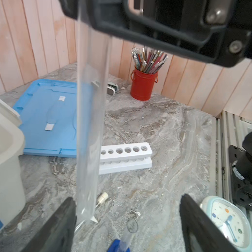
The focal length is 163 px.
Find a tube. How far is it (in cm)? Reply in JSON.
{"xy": [92, 112], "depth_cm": 8.4}
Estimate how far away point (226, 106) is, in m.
0.715
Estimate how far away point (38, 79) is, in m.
0.678
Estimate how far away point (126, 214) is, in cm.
34.3
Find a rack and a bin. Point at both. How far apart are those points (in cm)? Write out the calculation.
Rack: at (126, 156), depth: about 39.4 cm
Bin: at (7, 122), depth: about 24.7 cm
Difference in the image plane: about 19.9 cm
Depth difference = 39.4 - 24.7 = 14.7 cm
Total distance = sqrt(difference in the image plane^2 + depth difference^2) = sqrt(19.9^2 + 14.7^2) = 24.7 cm
